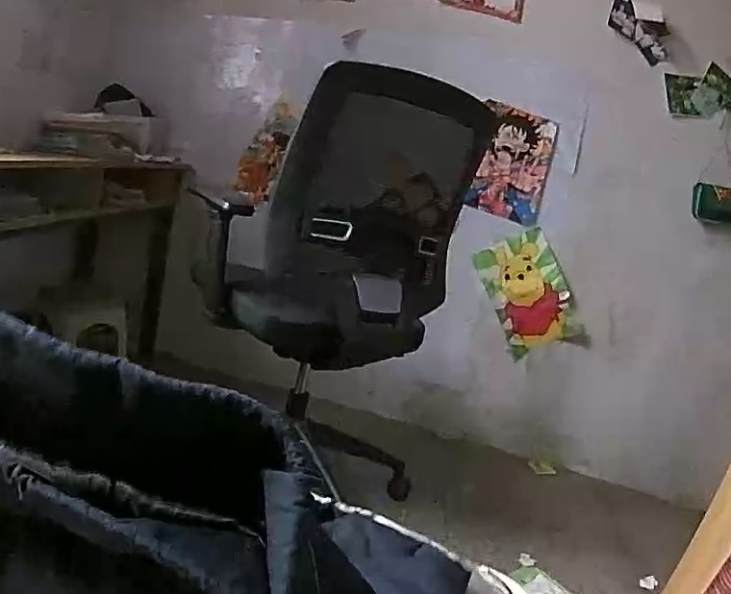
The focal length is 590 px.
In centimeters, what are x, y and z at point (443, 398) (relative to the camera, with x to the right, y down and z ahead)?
(28.2, 35.2, 207.5)

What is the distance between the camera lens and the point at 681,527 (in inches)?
72.70

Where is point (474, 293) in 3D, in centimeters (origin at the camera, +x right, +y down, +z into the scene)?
(37.2, -1.9, 199.9)

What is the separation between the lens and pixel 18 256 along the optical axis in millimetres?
1657

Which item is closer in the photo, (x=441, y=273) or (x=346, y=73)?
(x=346, y=73)

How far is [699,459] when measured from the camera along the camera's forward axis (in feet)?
6.577

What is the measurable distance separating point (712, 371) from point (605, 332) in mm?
481

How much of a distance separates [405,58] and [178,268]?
1088mm

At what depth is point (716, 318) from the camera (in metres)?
1.906

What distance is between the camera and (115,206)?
153.6 centimetres

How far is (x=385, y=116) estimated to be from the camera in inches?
41.83

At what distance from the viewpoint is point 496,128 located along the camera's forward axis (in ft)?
3.893

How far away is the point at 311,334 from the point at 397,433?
2.968 feet

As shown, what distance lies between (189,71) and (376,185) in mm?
1158

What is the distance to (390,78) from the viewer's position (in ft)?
3.326

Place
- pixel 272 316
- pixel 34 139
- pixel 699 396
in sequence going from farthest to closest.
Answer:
pixel 699 396
pixel 34 139
pixel 272 316

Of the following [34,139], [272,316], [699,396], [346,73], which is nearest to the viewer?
[346,73]

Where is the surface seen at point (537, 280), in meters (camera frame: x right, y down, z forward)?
(0.586, -0.073, 1.967)

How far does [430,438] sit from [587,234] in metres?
0.891

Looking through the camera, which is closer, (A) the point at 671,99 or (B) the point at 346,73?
(B) the point at 346,73

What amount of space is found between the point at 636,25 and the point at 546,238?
2.801ft

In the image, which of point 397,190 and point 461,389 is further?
point 461,389

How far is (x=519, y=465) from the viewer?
1974 millimetres
